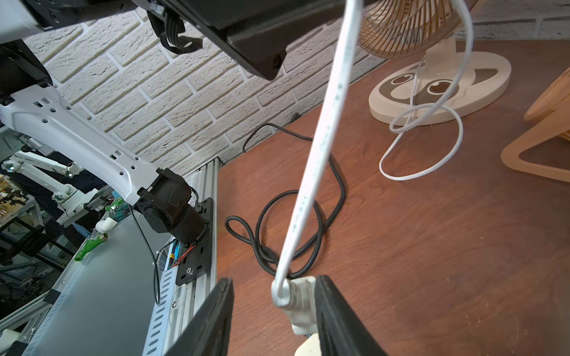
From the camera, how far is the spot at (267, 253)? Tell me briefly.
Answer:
The spot at (267, 253) has a depth from the camera of 0.311 m.
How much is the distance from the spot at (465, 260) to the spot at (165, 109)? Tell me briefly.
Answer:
From the spot at (465, 260) to the spot at (165, 109) it is 0.678 m.
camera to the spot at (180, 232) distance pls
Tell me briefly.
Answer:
The camera sees the spot at (180, 232) at a depth of 0.389 m.
